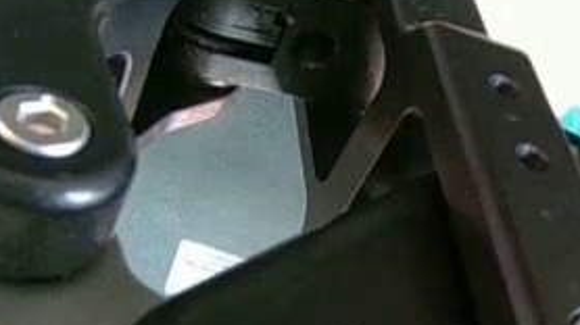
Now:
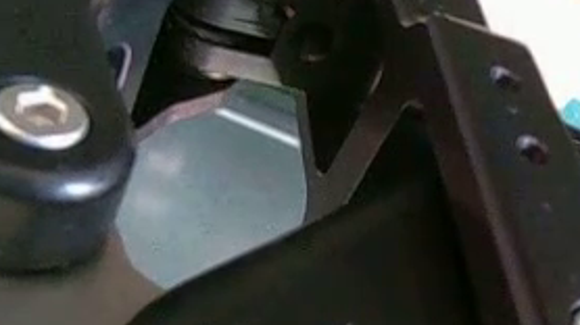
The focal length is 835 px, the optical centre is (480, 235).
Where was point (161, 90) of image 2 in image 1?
on the gripper
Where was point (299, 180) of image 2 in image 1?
hidden
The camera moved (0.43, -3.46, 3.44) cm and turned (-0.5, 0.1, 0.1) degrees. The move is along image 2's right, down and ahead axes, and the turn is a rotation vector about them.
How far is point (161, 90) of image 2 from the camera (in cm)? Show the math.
Same point in image 1: it moves with the camera, so can't triangulate
Estimated depth ≈ 9.4 cm
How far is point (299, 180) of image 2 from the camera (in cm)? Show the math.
Same point in image 1: hidden, so can't triangulate
Estimated depth ≈ 22.6 cm
